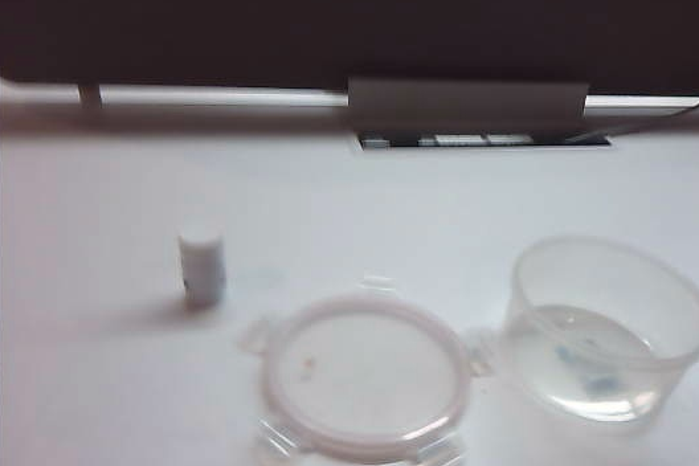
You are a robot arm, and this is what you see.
<question>Please report the distance between the lens and the lid at x=366, y=377.</question>
<answer>18.0 inches</answer>
<question>Teleop here, how wide is the bottle at x=200, y=265 so I can set the jaws?</question>
<answer>1.3 inches</answer>
<question>distance from camera to the grey block at x=466, y=101?</question>
<answer>33.8 inches</answer>
